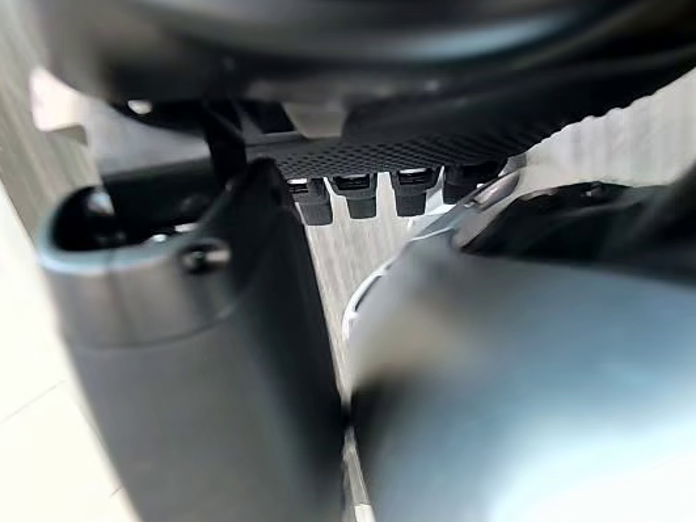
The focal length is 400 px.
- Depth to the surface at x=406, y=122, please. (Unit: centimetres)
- 7.0 cm
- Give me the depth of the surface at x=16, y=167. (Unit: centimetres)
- 108.8 cm
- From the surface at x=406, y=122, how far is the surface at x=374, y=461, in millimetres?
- 58 mm
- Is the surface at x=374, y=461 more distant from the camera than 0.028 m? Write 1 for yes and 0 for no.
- 1
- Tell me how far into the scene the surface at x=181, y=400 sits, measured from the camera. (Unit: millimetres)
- 47 mm
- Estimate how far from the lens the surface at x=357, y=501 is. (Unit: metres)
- 0.067 m
